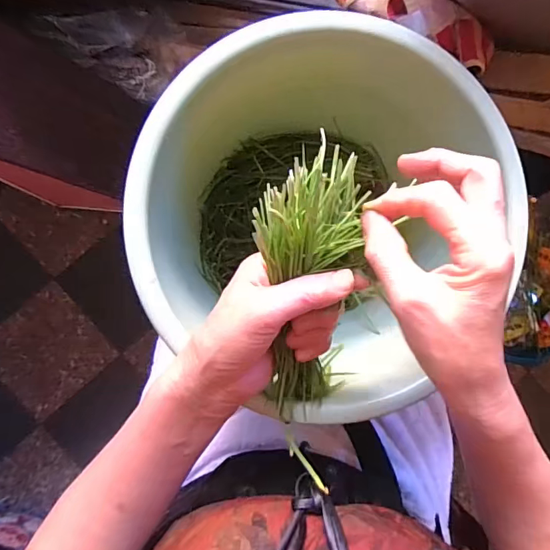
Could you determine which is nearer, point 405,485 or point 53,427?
point 405,485

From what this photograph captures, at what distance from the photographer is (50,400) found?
103.4 cm

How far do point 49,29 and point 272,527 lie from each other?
1.961ft

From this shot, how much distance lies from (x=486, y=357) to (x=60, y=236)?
3.464 ft

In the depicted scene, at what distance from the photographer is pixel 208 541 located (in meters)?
0.28

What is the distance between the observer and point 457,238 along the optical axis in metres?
0.22

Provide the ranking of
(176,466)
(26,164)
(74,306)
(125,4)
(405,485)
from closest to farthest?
(176,466), (405,485), (26,164), (125,4), (74,306)

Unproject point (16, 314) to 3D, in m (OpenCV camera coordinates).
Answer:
(-0.602, 0.093, 1.089)

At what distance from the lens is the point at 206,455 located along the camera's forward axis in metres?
0.47

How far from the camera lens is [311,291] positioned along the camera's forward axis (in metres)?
0.27

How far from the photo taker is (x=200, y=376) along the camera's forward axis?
28.3cm

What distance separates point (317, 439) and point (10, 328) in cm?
89.8

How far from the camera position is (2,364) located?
106.0cm

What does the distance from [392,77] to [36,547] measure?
472 mm

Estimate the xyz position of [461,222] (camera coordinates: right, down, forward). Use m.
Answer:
(0.100, -0.028, 0.225)

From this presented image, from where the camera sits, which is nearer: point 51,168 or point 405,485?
point 405,485

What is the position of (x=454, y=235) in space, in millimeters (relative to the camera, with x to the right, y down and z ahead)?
(96, -21, 224)

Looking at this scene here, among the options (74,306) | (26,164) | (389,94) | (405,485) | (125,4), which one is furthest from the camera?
(74,306)

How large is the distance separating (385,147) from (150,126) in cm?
29.1

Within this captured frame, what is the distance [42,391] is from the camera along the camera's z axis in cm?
102.3

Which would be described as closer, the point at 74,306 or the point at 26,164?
the point at 26,164

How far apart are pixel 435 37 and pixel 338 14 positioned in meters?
0.20

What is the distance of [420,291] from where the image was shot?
0.23 metres
